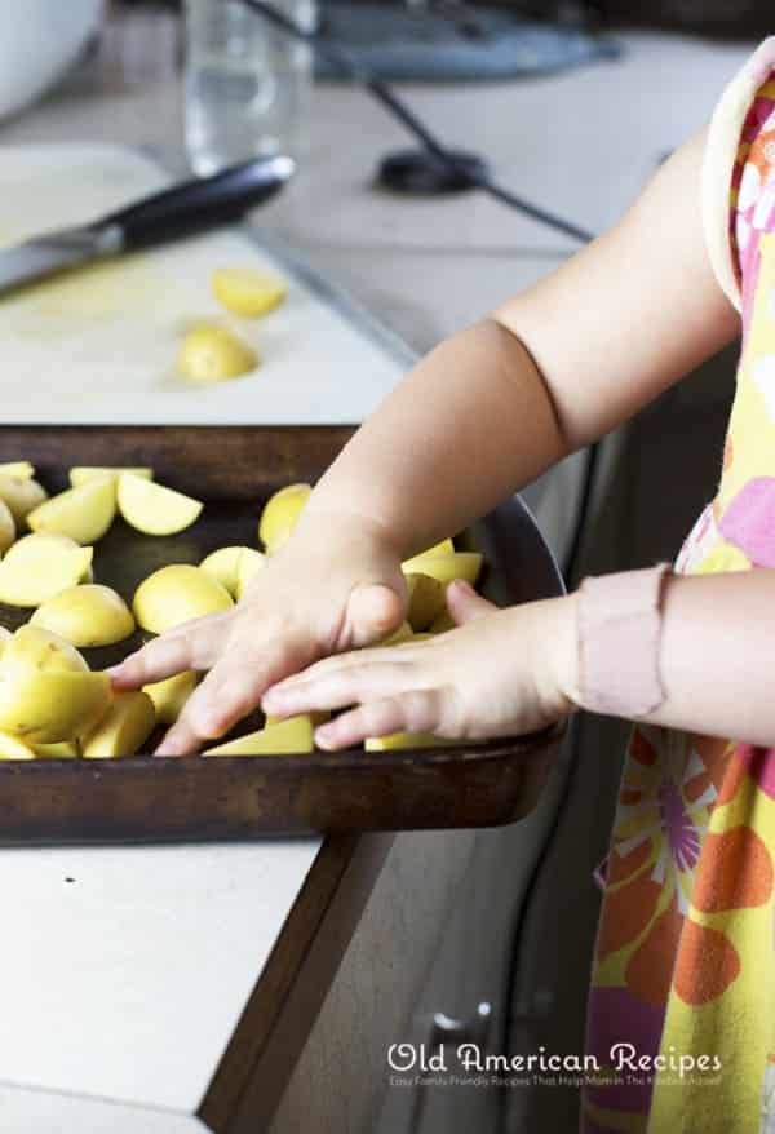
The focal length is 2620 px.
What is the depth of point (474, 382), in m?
0.980
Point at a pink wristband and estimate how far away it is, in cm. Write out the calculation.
Pixel: (621, 642)
Opposite edges: (616, 716), (625, 571)
Size in pixels = sqrt((625 - 616)^2 + (716 - 571)^2) = 145 px
Physical size: about 4.5 cm
Depth = focal length * physical size / size in pixels = 2620 * 4.5 / 145 = 81.3 cm
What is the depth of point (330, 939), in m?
0.784
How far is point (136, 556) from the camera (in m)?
0.973
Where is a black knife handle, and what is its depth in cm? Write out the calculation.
Pixel: (200, 202)
Opposite edges: (94, 227), (293, 168)
Size in pixels = sqrt((293 - 94)^2 + (227 - 168)^2) = 208 px
Physical size: about 10.8 cm
Depth = focal length * physical size / size in pixels = 2620 * 10.8 / 208 = 136.0 cm
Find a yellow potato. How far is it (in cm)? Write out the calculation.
Pixel: (270, 740)
Opposite edges: (202, 753), (311, 731)
Size in pixels = sqrt((311 - 202)^2 + (753 - 731)^2) = 111 px
Physical size: about 3.5 cm
Depth = focal length * physical size / size in pixels = 2620 * 3.5 / 111 = 82.6 cm
